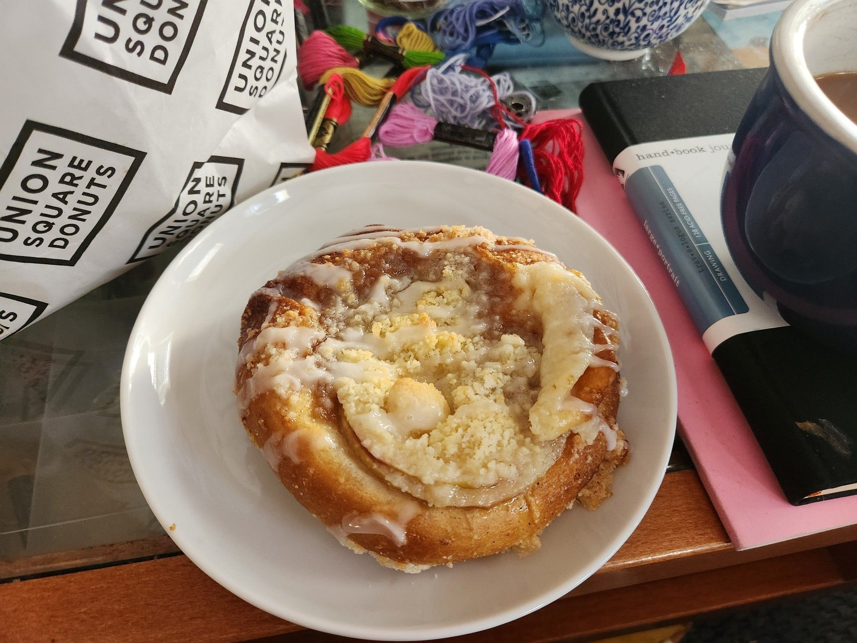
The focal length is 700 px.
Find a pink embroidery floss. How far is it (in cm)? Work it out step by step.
Location: (320, 57)
Opposite edges: (297, 66), (343, 49)
Span in the image = √((343 - 297)² + (66 - 49)²) = 49 px
Actual span ≈ 2.4 cm
Depth = focal length × actual span / span in the image = 700 × 2.4 / 49 = 34.3 cm
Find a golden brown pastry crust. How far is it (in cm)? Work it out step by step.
Location: (349, 472)
Opposite edges: (240, 345), (576, 496)
Span in the image = √((576 - 240)² + (496 - 345)²) = 368 px
Actual span ≈ 11.3 cm
Depth = focal length × actual span / span in the image = 700 × 11.3 / 368 = 21.5 cm
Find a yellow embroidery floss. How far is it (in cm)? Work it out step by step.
Location: (361, 85)
Opposite edges: (325, 72), (385, 93)
Span in the image = √((385 - 325)² + (93 - 72)²) = 64 px
Actual span ≈ 3.1 cm
Depth = focal length × actual span / span in the image = 700 × 3.1 / 64 = 33.9 cm
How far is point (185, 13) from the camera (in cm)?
22.9
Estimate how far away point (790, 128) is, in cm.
20.9
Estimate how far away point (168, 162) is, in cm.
24.9
